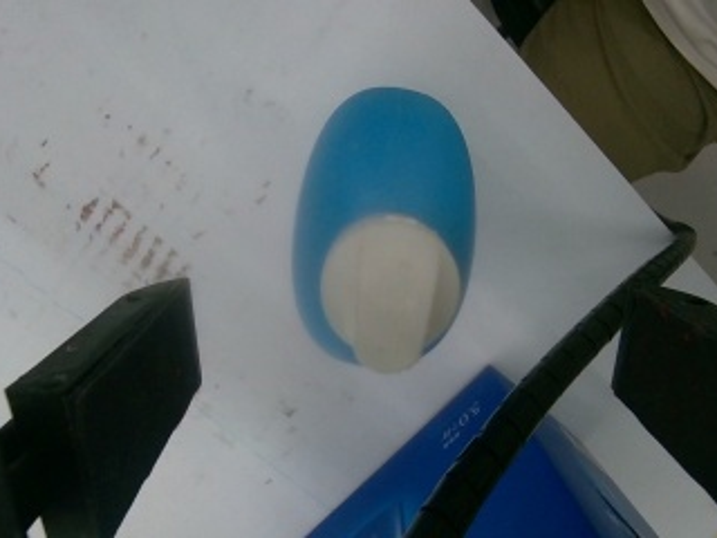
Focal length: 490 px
Find the distance between the surface at (550, 512) and the camera. Answer in centimeters. 23.1 cm.
Find the distance between the surface at (702, 427) and the surface at (550, 512). Answer in centimeters. 18.7 cm.
depth of the surface at (579, 285) relative to the surface at (702, 427), how much more
Answer in centimeters. 24.7 cm.
The surface at (202, 191) is how far from the camera? Answer in centimeters. 29.9 cm.
